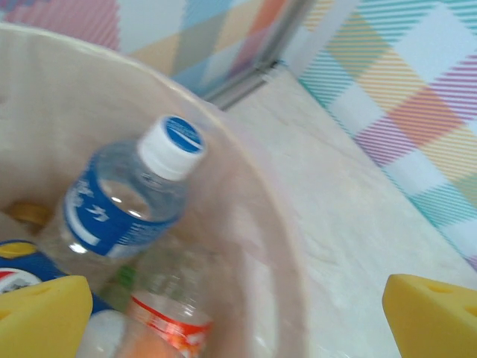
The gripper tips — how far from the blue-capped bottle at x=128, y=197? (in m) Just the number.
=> 0.093
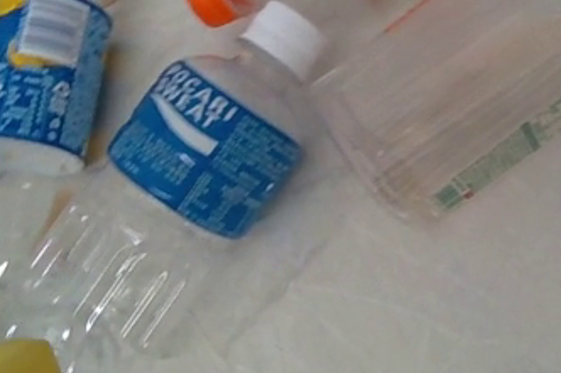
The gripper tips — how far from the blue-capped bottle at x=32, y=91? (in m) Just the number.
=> 0.259
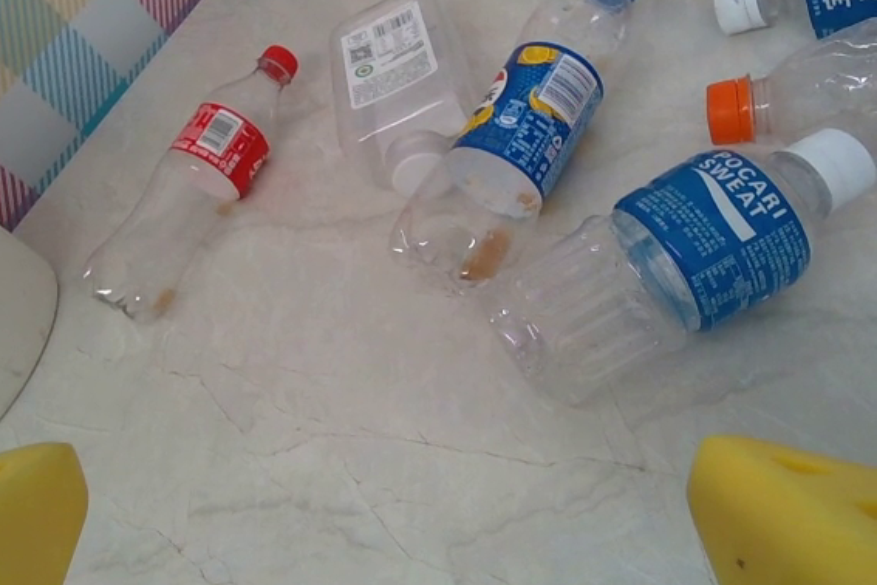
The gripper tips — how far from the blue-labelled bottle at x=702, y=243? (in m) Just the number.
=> 0.179
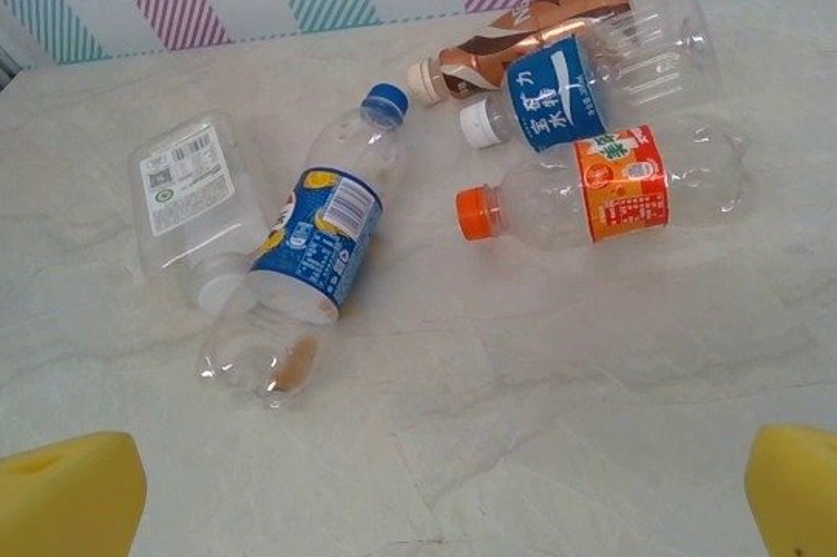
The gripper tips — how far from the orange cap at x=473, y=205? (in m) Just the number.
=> 0.259
